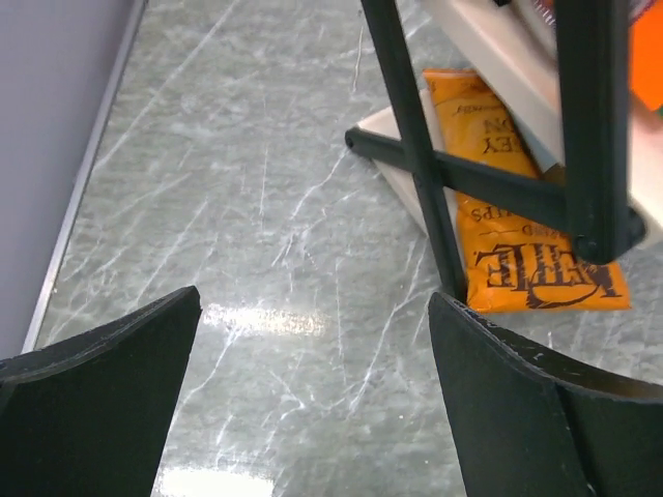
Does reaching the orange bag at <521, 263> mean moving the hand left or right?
Right

